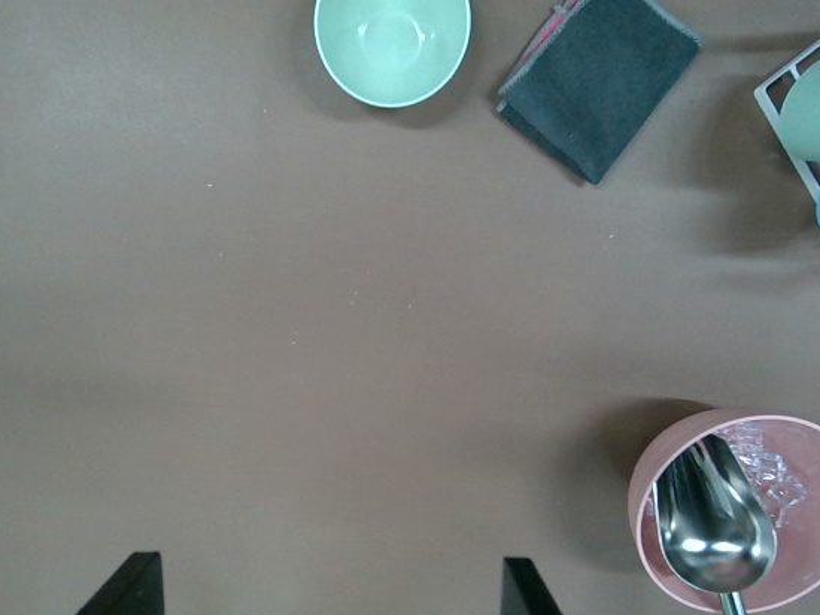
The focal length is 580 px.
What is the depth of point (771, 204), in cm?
51.9
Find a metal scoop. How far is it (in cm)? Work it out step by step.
Position in the image: (717, 535)
Endpoints: (688, 581), (774, 532)
Size in pixels = sqrt((774 - 688)^2 + (581 - 532)^2) = 99 px
True size: about 8.7 cm
Distance from the camera = focal length * true size / size in pixels = 580 * 8.7 / 99 = 51.0 cm
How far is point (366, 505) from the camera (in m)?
0.613
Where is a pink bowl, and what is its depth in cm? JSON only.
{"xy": [813, 535], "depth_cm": 53.8}
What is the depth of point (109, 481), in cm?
61.2
